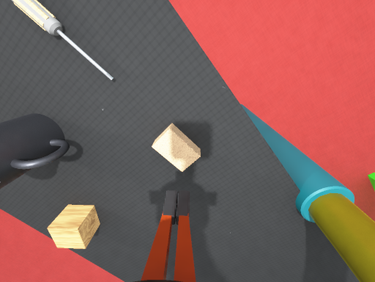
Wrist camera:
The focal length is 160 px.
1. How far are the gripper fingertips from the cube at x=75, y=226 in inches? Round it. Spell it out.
ten inches
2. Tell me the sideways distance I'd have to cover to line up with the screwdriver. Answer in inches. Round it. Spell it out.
six inches left
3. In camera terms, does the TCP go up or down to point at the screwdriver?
up
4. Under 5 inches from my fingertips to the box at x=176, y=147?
yep
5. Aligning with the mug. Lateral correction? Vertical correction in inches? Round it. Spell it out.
eight inches left / one inch up
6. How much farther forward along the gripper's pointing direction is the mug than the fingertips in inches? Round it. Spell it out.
three inches
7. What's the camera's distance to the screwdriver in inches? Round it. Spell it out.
seven inches
